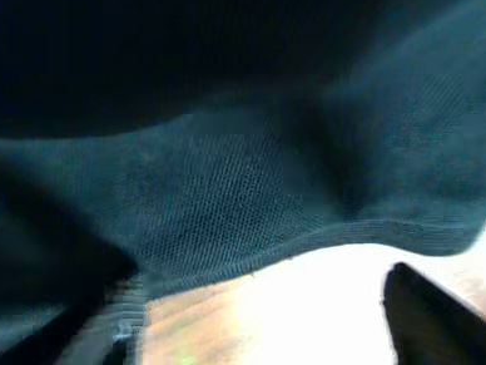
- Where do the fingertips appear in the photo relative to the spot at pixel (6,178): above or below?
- below
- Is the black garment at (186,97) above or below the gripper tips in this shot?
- above
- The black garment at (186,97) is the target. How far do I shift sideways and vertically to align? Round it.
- left 0.01 metres, up 0.05 metres
